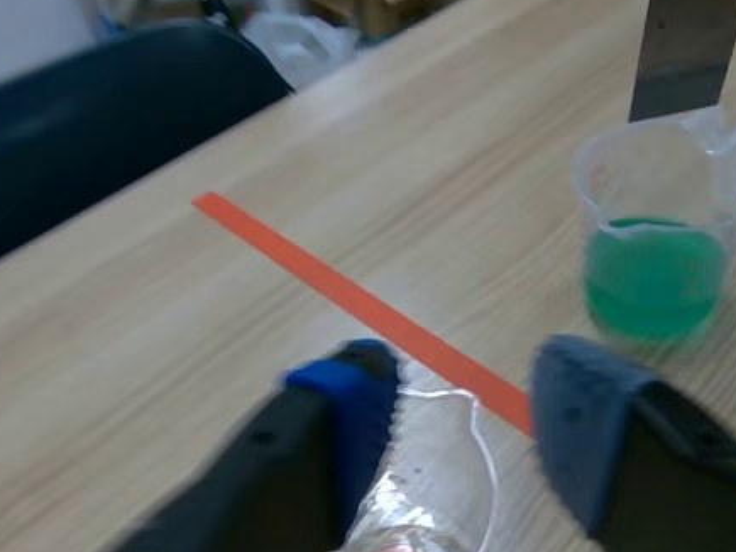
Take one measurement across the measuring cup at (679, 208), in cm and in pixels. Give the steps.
Physical span ≈ 11.5 cm
Edges: (669, 117), (693, 334)
Apparent span = sqrt((693 - 669)^2 + (334 - 117)^2) = 218 px
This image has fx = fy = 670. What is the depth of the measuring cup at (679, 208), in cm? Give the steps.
Depth = focal length * physical span / apparent span = 670 * 11.5 / 218 = 35.3 cm
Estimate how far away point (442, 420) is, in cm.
34.7
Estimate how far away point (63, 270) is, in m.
0.475
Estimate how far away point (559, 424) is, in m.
0.142
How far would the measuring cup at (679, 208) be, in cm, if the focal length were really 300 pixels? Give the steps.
Depth = focal length * physical span / apparent span = 300 * 11.5 / 218 = 15.8 cm
